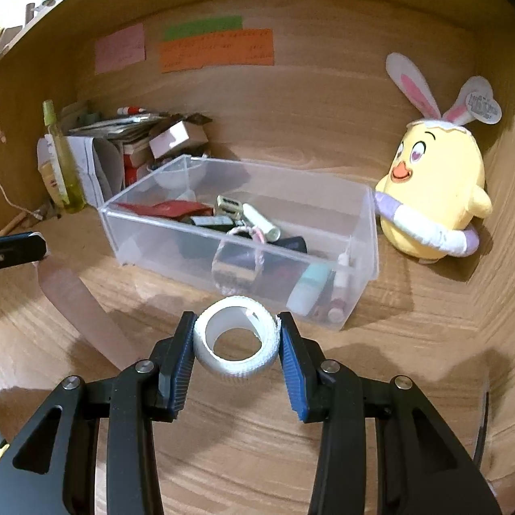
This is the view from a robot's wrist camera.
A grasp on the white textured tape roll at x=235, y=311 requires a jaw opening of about 3.7cm.
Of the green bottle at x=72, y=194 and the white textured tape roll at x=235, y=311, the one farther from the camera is the green bottle.
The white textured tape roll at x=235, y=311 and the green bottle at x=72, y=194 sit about 42.0cm from each other.
